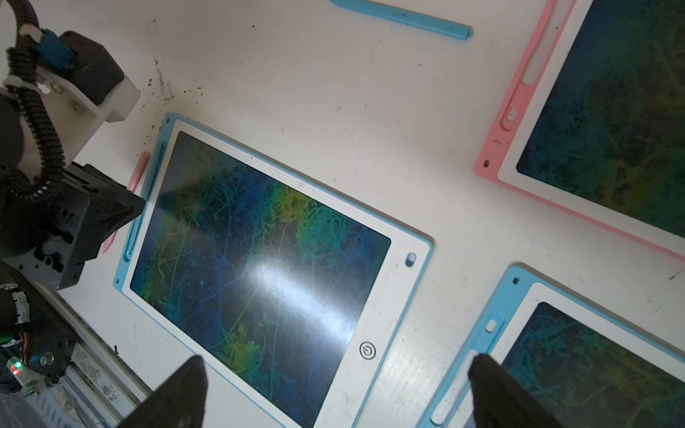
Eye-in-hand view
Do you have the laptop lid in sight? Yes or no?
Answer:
No
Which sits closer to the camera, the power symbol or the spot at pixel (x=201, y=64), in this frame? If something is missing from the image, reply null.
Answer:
power symbol
